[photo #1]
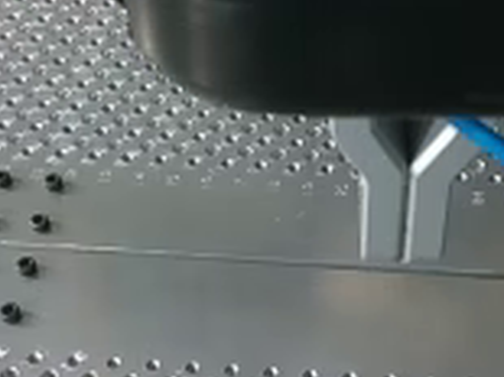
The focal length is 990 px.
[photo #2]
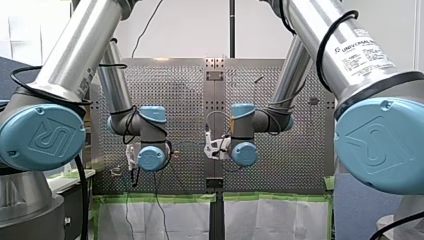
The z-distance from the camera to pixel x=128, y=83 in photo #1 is 64.2 cm.
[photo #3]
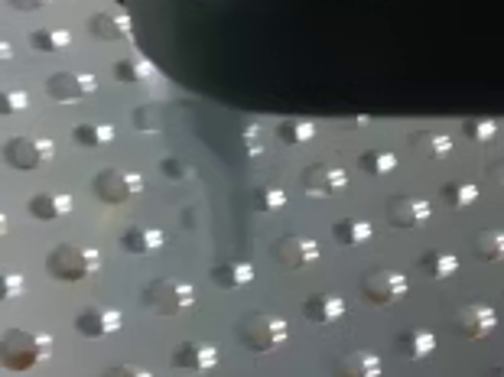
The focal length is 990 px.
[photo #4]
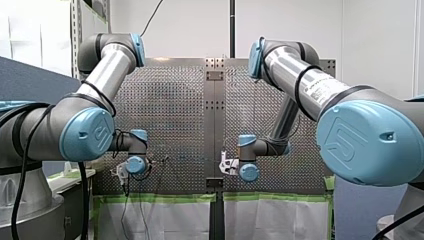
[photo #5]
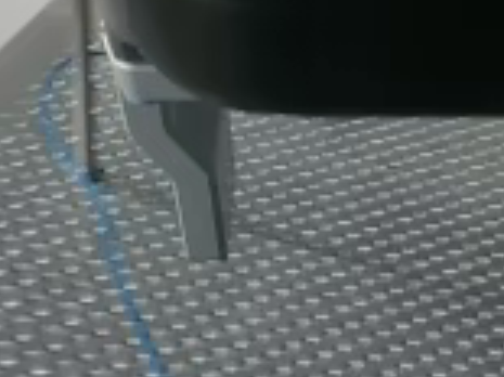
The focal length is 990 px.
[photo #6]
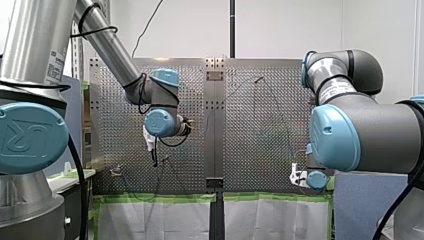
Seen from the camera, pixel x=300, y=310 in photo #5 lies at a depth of 62.2 cm.
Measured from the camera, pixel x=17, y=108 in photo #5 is 75.9 cm away.
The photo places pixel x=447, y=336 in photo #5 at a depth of 61.3 cm.
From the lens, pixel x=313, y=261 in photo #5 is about 65.6 cm away.
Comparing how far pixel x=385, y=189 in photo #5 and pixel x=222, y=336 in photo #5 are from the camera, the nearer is pixel x=222, y=336 in photo #5.
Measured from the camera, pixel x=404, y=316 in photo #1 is 51.7 cm away.
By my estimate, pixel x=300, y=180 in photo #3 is 21.8 cm from the camera.
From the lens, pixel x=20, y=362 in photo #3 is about 18.8 cm away.
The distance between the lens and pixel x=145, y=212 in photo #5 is 68.0 cm.
